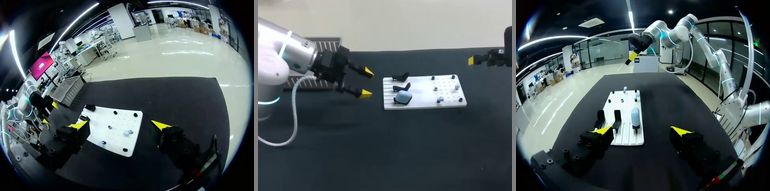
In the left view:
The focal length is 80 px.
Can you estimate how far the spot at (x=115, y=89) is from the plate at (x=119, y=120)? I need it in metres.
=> about 0.175 m
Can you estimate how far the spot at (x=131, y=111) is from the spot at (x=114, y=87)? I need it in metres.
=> about 0.182 m
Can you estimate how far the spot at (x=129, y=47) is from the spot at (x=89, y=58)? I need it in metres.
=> about 1.992 m
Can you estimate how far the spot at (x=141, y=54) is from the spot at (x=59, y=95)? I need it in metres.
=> about 2.330 m
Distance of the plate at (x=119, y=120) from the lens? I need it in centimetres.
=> about 28.7 cm
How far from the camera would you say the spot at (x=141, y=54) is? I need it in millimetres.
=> about 2290 mm
